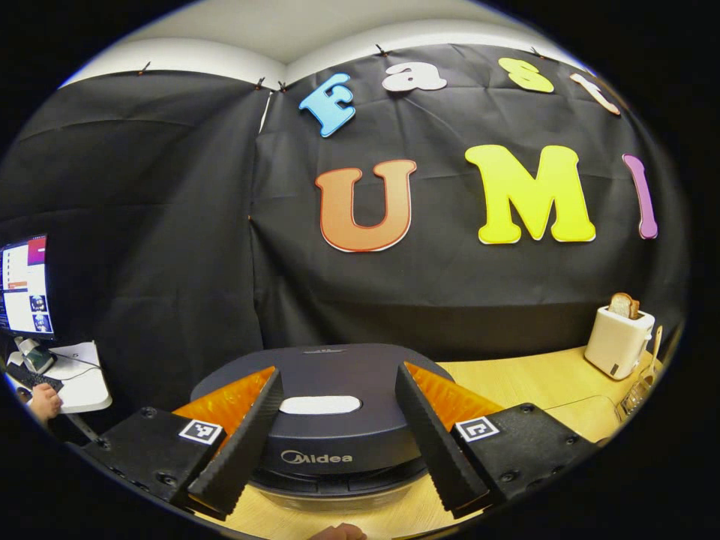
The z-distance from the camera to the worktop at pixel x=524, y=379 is 0.39m.
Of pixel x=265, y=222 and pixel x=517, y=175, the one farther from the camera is pixel x=265, y=222.
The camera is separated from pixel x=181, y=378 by 0.58m.
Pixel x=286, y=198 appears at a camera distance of 0.72m.
